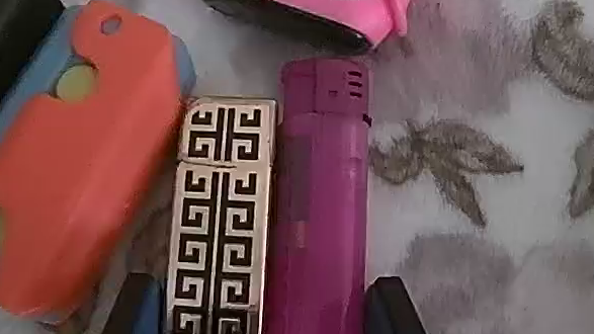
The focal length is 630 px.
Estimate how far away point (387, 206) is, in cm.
13.9
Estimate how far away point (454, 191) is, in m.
0.14
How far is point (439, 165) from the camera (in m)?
0.14
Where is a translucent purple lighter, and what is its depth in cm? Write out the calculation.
Pixel: (321, 197)
Endpoints: (273, 241), (366, 245)
Size in the image = √((366 − 273)² + (245 − 241)²) = 93 px
True size ≈ 1.9 cm
Distance = focal length × true size ÷ size in the image = 630 × 1.9 ÷ 93 = 12.9 cm
